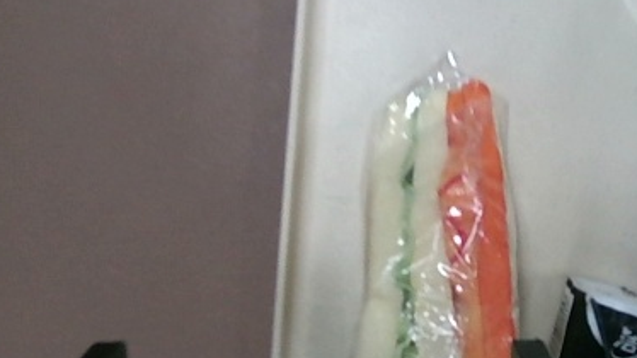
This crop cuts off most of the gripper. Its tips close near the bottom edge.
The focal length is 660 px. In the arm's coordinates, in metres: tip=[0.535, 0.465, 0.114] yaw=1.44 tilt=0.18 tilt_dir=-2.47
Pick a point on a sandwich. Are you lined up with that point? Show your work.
Sandwich: pixel (436, 277)
Where the gripper would land: (361, 286)
Error right in the picture ~ 0.025 m
Error up in the picture ~ 0.004 m
Picture right, in the arm's axes = (cos(yaw), sin(yaw)) = (cos(1.44), sin(1.44)) = (0.130, 0.991)
Picture up, in the arm's axes = (-sin(yaw), cos(yaw)) = (-0.991, 0.130)
Move = error right * picture right + error up * picture up = 0.025 * (0.130, 0.991) + 0.004 * (-0.991, 0.130) = (-0.001, 0.025) m
Target = tip + move = (0.535, 0.465) + (-0.001, 0.025) = (0.534, 0.490) m
Distance to move = sqrt((-0.001)**2 + 0.025**2) = 0.025 m
Lined up (within 0.02 m)? 0.025 >= 0.02, so no
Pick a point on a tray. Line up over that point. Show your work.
Tray: pixel (564, 123)
Where the gripper would land: (361, 286)
Error right in the picture ~ 0.074 m
Error up in the picture ~ 0.051 m
Picture right, in the arm's axes = (cos(yaw), sin(yaw)) = (cos(1.44), sin(1.44)) = (0.130, 0.991)
Picture up, in the arm's axes = (-sin(yaw), cos(yaw)) = (-0.991, 0.130)
Move = error right * picture right + error up * picture up = 0.074 * (0.130, 0.991) + 0.051 * (-0.991, 0.130) = (-0.041, 0.080) m
Target = tip + move = (0.535, 0.465) + (-0.041, 0.080) = (0.494, 0.545) m
Distance to move = sqrt((-0.041)**2 + 0.080**2) = 0.090 m
Lined up to begin with (within 0.02 m)? 0.090 >= 0.02, so no
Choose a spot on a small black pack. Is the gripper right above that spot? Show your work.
Small black pack: pixel (636, 357)
Where the gripper would land: (361, 286)
Error right in the picture ~ 0.093 m
Error up in the picture ~ -0.032 m
Picture right, in the arm's axes = (cos(yaw), sin(yaw)) = (cos(1.44), sin(1.44)) = (0.130, 0.991)
Picture up, in the arm's axes = (-sin(yaw), cos(yaw)) = (-0.991, 0.130)
Move = error right * picture right + error up * picture up = 0.093 * (0.130, 0.991) + (-0.032) * (-0.991, 0.130) = (0.044, 0.088) m
Target = tip + move = (0.535, 0.465) + (0.044, 0.088) = (0.579, 0.553) m
Distance to move = sqrt(0.044**2 + 0.088**2) = 0.098 m
Lined up (within 0.02 m)? 0.098 >= 0.02, so no
